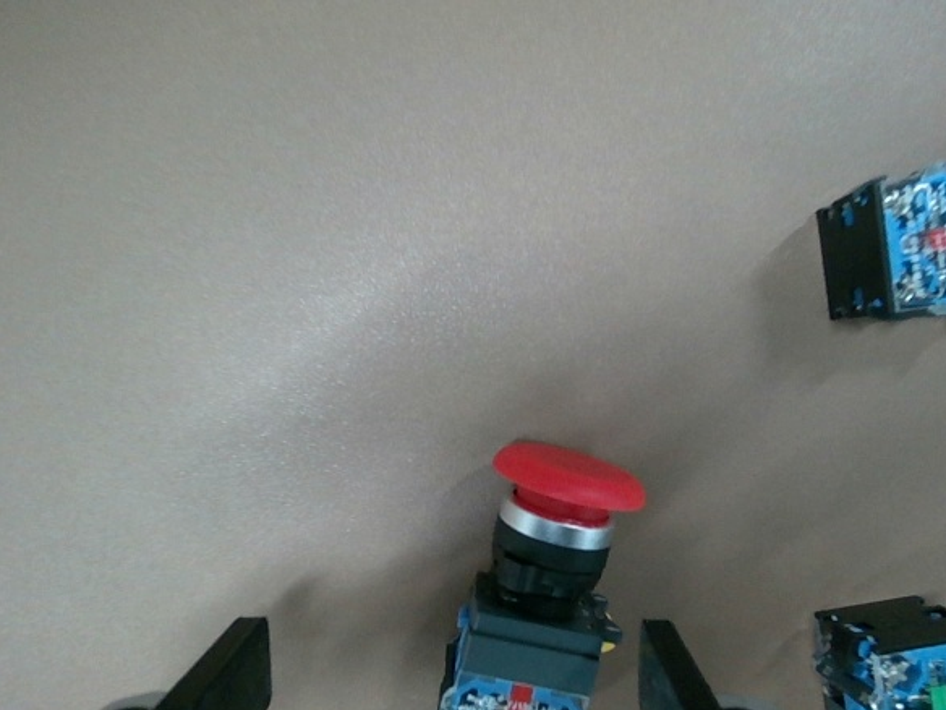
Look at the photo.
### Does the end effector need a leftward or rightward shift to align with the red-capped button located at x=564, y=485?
The red-capped button located at x=564, y=485 is positioned to the gripper's right.

